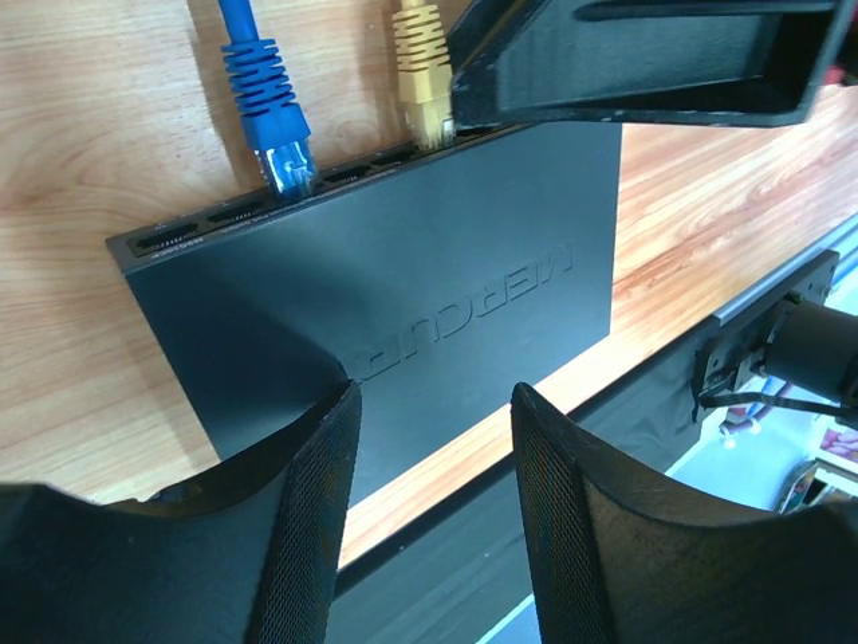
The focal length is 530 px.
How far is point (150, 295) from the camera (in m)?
0.108
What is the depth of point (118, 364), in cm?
13.3
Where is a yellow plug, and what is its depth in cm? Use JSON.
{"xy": [426, 89], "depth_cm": 13.7}
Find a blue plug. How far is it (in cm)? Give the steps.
Pixel: (276, 134)
Opposite edges: (236, 105), (291, 84)
Size in pixels = √((291 - 236)² + (105 - 84)²) = 59 px
Actual size ≈ 1.3 cm
Distance from the camera = focal length · actual size / size in pixels = 530 · 1.3 / 59 = 11.7 cm
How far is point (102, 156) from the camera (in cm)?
11.4
